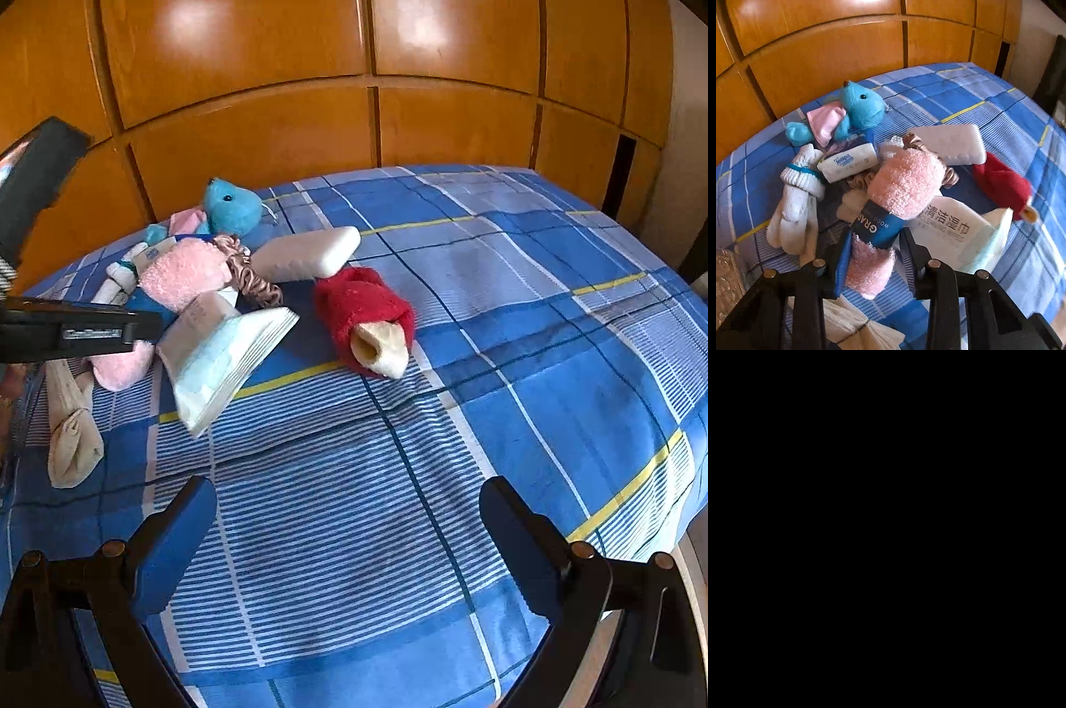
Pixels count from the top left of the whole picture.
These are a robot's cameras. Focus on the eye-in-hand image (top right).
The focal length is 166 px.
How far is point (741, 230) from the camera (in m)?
0.16
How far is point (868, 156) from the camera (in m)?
0.15
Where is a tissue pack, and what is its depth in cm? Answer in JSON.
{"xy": [847, 164], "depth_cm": 14.9}
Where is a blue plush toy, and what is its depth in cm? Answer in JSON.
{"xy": [861, 108], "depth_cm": 19.8}
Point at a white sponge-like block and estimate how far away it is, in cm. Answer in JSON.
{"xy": [952, 145], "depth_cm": 17.2}
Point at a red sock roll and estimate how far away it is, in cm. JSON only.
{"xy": [1003, 183], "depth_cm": 14.0}
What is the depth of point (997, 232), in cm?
10.0
